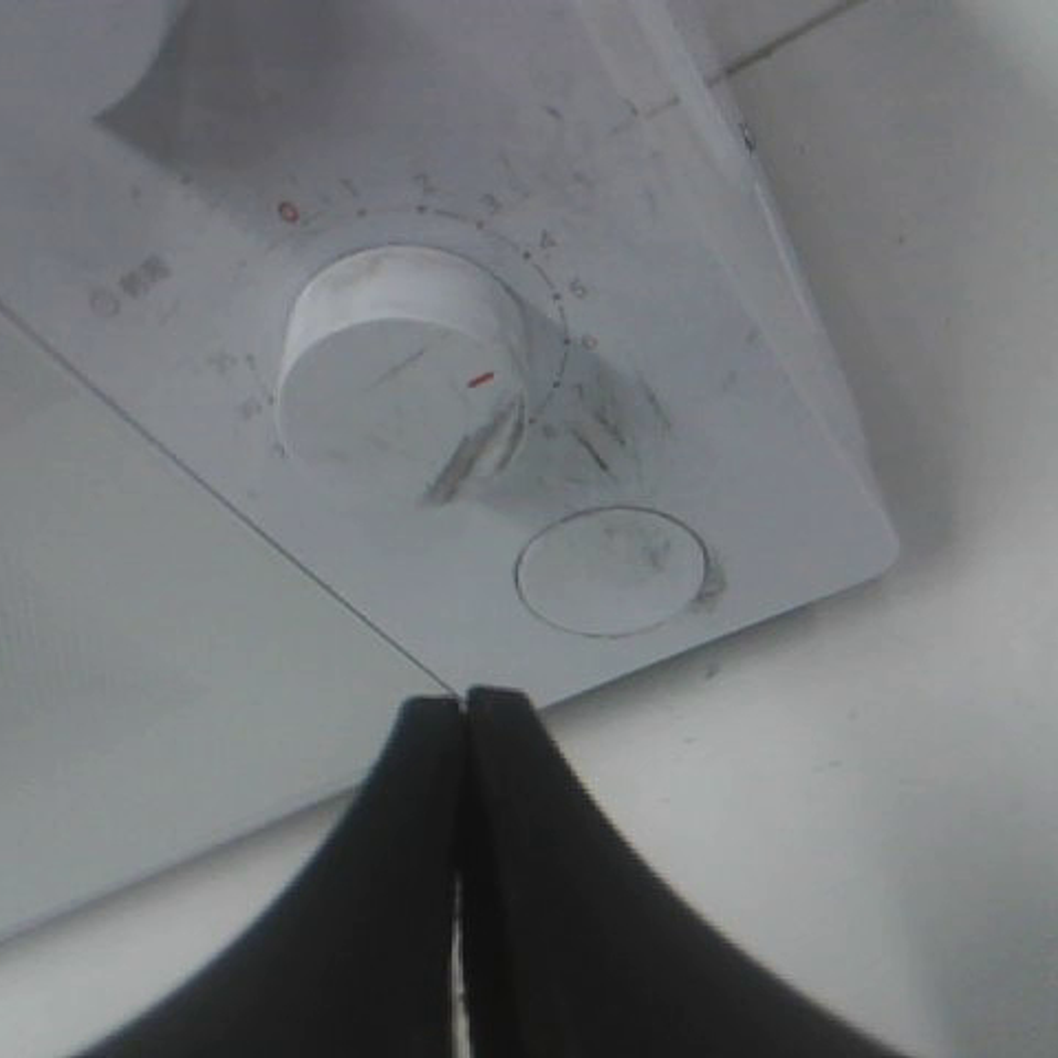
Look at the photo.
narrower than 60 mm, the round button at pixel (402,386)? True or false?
true
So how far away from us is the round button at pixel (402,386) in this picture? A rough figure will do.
Depth: 0.15 m.
